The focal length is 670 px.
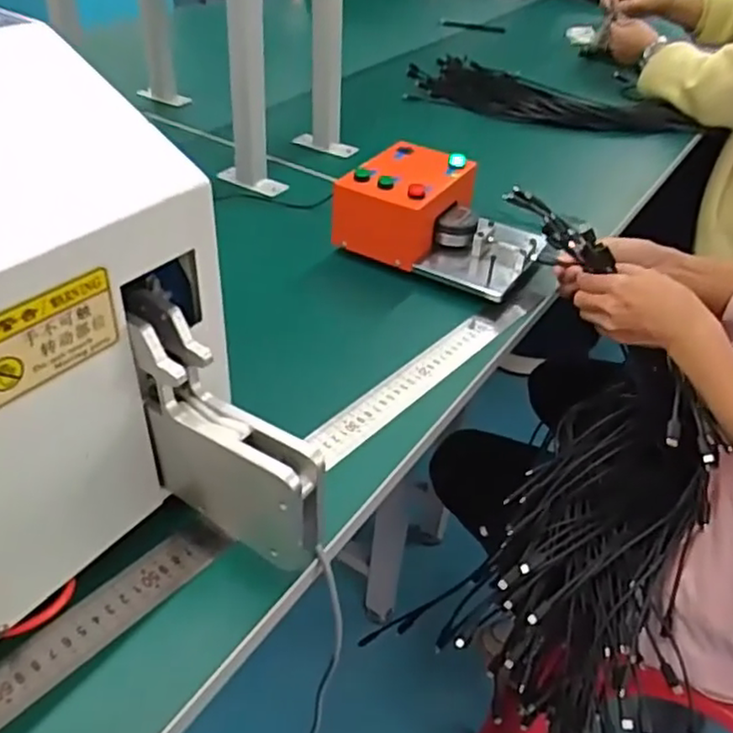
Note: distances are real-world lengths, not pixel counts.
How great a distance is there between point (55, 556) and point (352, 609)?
881mm

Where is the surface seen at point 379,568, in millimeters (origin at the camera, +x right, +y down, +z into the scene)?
(23, 358, 1194)

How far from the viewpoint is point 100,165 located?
362 millimetres

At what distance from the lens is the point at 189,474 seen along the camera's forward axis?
1.480ft

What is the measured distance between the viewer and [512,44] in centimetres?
167.3

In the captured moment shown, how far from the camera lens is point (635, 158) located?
1.137m

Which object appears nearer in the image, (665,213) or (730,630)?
(730,630)

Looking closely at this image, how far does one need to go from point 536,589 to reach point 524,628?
1.58 inches

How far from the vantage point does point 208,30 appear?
1129 mm

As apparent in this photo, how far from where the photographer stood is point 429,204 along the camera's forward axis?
0.726 m

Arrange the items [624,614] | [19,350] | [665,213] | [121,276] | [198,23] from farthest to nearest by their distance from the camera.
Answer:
[665,213] > [198,23] > [624,614] > [121,276] > [19,350]

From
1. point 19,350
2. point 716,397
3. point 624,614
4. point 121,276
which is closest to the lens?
point 19,350

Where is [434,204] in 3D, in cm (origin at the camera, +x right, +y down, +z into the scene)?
(7.4, -17.6, 73.5)

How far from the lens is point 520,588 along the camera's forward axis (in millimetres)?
688

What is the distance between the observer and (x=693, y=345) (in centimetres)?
59.8

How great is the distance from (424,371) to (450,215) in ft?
0.771

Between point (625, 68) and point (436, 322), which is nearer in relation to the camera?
point (436, 322)

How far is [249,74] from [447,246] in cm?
33.9

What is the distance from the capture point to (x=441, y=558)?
55.79 inches

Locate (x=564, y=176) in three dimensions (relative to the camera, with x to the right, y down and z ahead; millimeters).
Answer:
(327, -313, 1113)

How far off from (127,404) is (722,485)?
0.557 m

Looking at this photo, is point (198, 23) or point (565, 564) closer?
point (565, 564)

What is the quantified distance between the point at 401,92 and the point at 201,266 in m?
0.966
